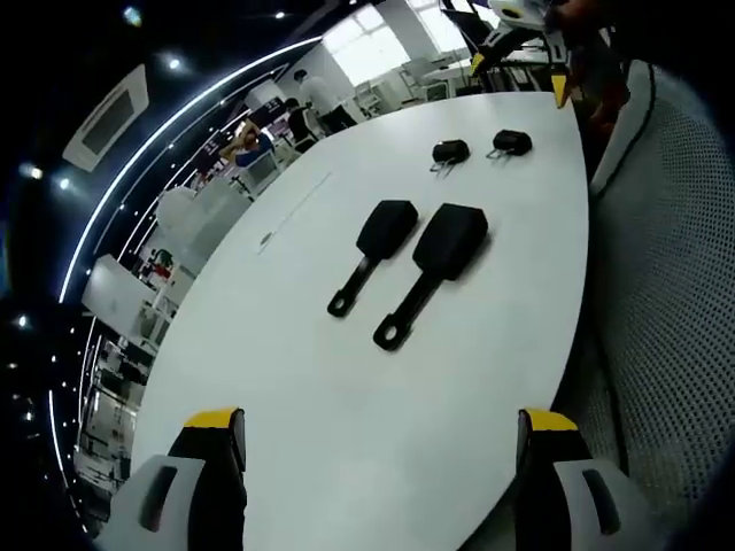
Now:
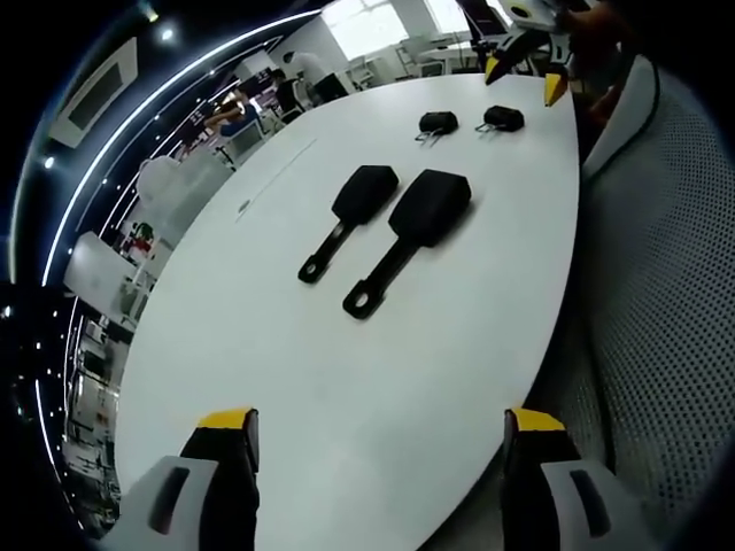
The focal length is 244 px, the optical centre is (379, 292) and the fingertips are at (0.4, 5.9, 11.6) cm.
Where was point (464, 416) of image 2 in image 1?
[488, 436]
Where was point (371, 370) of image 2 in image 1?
[401, 399]
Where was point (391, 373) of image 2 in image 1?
[420, 401]
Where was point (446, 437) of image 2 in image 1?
[471, 457]
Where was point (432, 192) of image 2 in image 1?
[451, 227]
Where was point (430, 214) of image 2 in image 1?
[451, 249]
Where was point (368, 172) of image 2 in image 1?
[388, 207]
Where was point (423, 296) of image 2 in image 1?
[448, 328]
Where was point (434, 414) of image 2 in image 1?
[460, 437]
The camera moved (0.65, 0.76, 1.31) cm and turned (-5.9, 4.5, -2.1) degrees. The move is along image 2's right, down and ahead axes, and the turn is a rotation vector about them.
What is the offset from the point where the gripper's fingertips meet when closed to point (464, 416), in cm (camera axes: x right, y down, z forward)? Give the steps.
In image 1: (488, 436)
Lens distortion: too large to triangulate
Estimated depth: about 13.2 cm
Right of the camera: about 5.3 cm
Down from the camera: about 7.7 cm
From the fingertips = (right, down, depth) - fingertips = (5.3, 7.7, 13.2) - (0.4, 5.9, 11.6) = (4.9, 1.8, 1.6) cm
Would closing now pinch that exact spot? no
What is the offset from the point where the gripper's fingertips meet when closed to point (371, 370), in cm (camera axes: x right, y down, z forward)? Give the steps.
In image 1: (401, 399)
Lens distortion: small
With the camera's turn undone = (401, 399) rotated by (5.9, -4.5, 2.1) degrees = (378, 370)
Shift in x = 378 - 371 = 7 px, too small to triangulate
Estimated depth: about 17.4 cm
Right of the camera = (x - centre x) * depth / focal length = (371 - 379) * 17.4 / 244 = -0.6 cm
Down from the camera = (y - centre y) * depth / focal length = (370 - 292) * 17.4 / 244 = 5.6 cm
From the fingertips = (right, down, depth) - fingertips = (-0.6, 5.6, 17.4) - (0.4, 5.9, 11.6) = (-1.0, -0.3, 5.8) cm
Would closing now pinch that exact spot? no
